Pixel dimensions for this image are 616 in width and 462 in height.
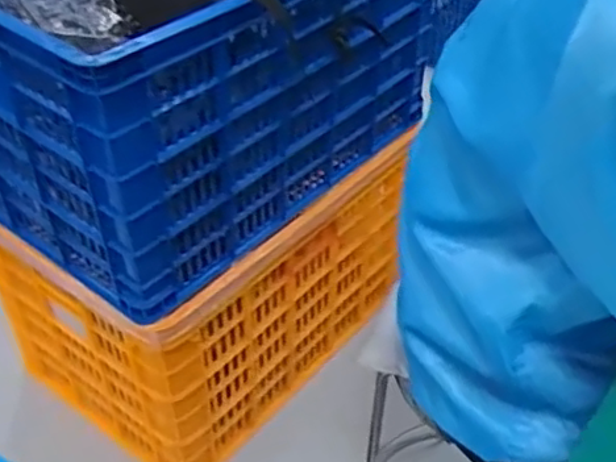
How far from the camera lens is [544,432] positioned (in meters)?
0.648

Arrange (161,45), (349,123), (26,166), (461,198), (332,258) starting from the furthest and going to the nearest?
(332,258) → (349,123) → (26,166) → (161,45) → (461,198)

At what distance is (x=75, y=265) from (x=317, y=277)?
1.360 ft

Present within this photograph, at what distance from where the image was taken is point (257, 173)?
1.042 metres

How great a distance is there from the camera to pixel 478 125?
1.740 ft

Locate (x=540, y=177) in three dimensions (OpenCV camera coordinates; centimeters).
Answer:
(15.7, -3.6, 50.6)

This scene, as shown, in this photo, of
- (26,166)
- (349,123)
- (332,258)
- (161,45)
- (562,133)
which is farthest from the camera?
(332,258)

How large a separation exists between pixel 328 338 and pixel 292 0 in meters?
0.712

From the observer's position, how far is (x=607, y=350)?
2.037 ft

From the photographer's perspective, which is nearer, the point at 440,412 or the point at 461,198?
the point at 461,198

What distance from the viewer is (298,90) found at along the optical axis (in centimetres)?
102.9

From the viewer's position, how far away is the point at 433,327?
660mm

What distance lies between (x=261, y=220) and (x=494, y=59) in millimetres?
653

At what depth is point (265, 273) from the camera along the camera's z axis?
1.144 m

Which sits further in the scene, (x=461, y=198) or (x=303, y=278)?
(x=303, y=278)

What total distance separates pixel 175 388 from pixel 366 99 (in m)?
0.510

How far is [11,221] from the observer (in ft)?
3.700

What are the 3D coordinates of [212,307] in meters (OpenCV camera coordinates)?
(-0.128, 0.103, 1.055)

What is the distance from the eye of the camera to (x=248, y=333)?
3.875 ft

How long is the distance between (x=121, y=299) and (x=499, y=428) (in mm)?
512

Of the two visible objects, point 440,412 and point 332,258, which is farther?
point 332,258

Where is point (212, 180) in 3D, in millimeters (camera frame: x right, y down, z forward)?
(-118, -63, 963)

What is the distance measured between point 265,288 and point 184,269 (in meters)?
0.180
